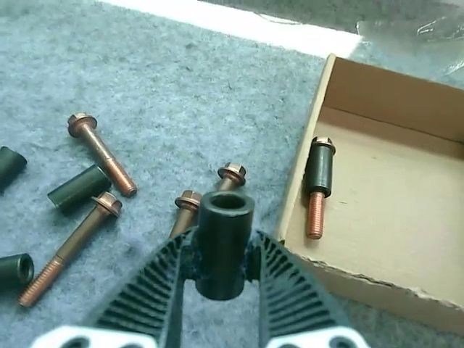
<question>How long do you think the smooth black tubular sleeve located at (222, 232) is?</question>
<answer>37 mm</answer>
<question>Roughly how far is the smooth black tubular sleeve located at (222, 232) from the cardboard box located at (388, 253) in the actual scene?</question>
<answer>152 mm</answer>
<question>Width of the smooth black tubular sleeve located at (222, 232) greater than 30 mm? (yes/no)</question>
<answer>no</answer>
